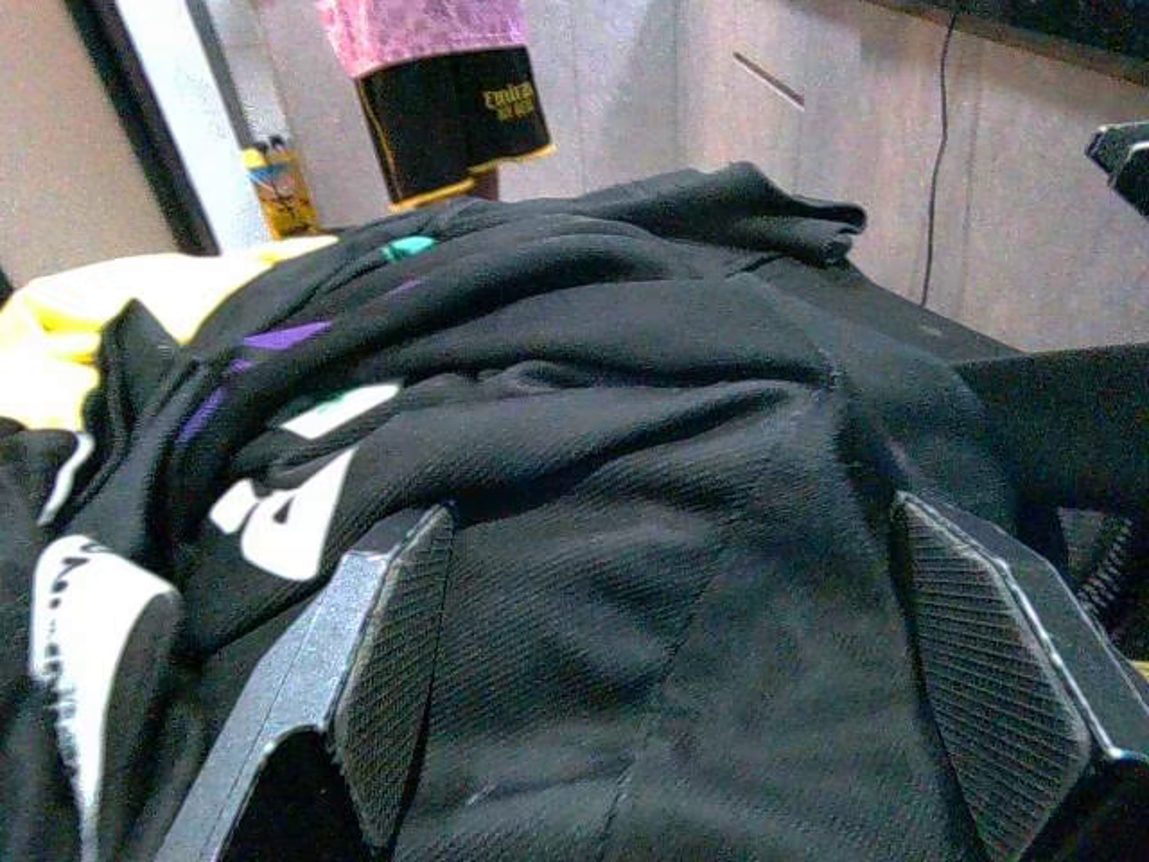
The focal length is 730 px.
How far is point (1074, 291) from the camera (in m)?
0.658
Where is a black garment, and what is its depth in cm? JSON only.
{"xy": [668, 449], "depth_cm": 10.6}
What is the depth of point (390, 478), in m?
0.114
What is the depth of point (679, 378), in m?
0.113
